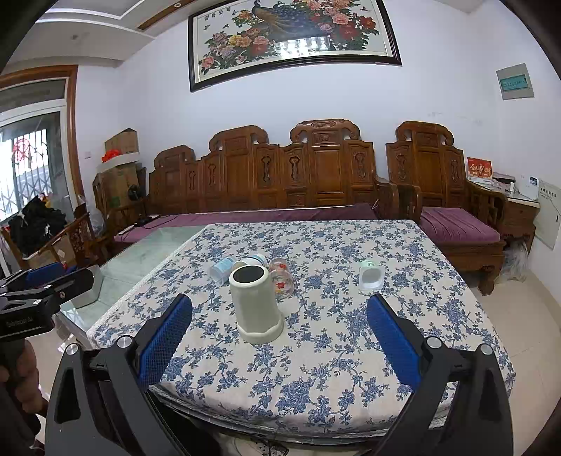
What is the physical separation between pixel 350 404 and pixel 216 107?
6.639ft

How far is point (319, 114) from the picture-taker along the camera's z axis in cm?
142.9

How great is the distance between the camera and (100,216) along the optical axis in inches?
59.26

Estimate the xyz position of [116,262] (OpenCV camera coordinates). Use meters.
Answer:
(-0.742, 0.120, 0.772)

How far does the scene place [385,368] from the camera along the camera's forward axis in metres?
0.280

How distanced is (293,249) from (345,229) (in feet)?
0.827

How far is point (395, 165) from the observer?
4.496 feet

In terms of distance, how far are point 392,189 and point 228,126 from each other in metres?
1.398

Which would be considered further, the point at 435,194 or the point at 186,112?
the point at 186,112

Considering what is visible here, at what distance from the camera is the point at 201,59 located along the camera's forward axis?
4.552 feet

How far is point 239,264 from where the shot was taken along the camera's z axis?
1.814ft

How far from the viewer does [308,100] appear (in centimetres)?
140.5

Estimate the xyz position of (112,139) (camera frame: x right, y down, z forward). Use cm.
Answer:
(-185.8, -108.0, 168.2)

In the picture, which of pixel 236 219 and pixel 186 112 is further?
pixel 186 112

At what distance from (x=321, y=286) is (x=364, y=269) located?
116mm

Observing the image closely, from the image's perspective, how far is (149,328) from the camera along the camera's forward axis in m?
0.077

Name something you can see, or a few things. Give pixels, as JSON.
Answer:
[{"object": "glass", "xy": [281, 278]}]

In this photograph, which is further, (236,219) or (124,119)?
(124,119)
